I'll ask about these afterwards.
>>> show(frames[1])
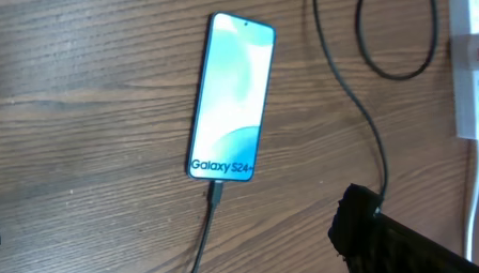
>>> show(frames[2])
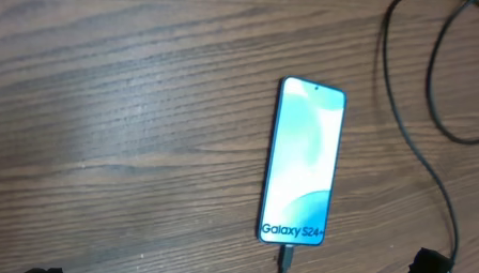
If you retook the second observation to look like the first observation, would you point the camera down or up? down
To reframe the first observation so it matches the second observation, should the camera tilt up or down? up
